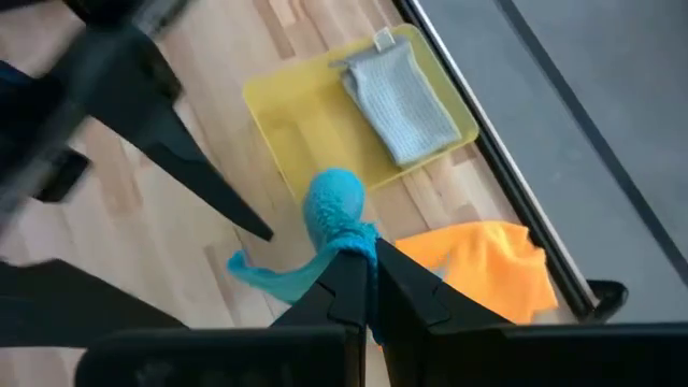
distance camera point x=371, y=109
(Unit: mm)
486
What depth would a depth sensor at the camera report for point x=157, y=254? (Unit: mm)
421
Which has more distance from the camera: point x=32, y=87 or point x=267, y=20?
point x=267, y=20
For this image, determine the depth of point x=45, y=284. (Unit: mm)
111
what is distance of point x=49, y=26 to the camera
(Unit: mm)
473
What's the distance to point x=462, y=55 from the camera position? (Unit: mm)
1585
